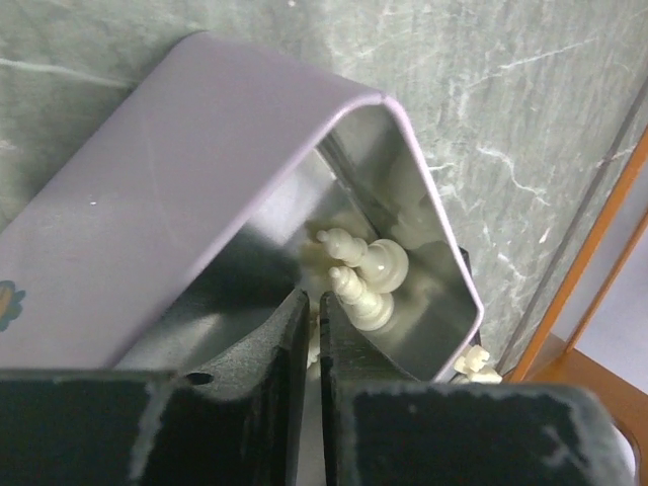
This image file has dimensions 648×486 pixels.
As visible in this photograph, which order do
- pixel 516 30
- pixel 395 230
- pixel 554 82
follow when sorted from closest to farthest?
pixel 395 230, pixel 516 30, pixel 554 82

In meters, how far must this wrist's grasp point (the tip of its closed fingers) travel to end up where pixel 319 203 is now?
0.033

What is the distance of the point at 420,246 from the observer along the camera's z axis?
0.449ft

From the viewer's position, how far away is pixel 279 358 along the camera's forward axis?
0.288ft

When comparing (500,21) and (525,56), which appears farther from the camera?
(525,56)

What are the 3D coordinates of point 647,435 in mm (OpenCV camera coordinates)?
(312, 186, 411)

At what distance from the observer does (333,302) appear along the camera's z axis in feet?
0.421

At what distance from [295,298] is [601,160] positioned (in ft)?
0.965

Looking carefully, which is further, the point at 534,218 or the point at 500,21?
the point at 534,218

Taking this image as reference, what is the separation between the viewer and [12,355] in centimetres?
7.4

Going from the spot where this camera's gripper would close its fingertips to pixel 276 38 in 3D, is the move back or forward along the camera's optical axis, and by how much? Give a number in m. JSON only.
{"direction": "back", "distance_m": 0.044}

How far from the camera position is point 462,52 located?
0.500ft

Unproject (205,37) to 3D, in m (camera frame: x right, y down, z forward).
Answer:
(-0.024, -0.041, 0.088)

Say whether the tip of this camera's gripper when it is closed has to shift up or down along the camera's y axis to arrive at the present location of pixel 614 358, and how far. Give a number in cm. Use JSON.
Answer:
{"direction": "down", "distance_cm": 14.1}

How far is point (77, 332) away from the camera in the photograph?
70mm

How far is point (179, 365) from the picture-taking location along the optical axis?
13.5cm

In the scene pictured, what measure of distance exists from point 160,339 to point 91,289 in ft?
0.193

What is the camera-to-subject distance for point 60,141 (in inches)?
3.38

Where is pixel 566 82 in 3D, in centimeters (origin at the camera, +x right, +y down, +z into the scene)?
(12.3, -8.1, 21.8)

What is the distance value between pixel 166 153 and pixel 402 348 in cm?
11.4

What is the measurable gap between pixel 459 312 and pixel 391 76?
0.082 metres

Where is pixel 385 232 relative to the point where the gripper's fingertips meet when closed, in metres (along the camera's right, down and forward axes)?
(0.025, -0.022, 0.002)

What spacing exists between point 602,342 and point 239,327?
619 millimetres

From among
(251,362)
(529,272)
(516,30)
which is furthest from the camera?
(529,272)

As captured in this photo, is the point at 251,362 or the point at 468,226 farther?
the point at 468,226

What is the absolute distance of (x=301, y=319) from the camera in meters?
0.116
